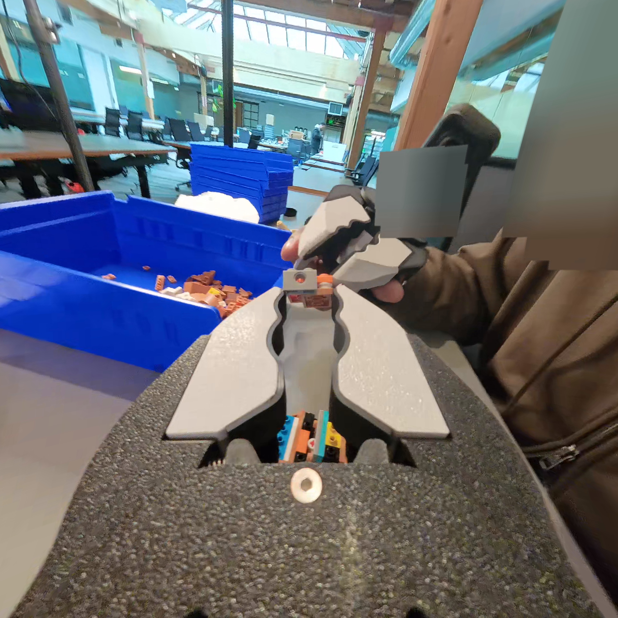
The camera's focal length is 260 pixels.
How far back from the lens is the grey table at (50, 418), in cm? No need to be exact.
I'd say 20 cm.
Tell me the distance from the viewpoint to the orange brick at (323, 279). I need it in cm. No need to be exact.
It's 13 cm away.
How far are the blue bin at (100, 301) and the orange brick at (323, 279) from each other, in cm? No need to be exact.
approx 18 cm
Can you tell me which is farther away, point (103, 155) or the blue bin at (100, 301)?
Point (103, 155) lies farther out.
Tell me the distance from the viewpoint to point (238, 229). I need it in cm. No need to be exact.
I'd say 36 cm.
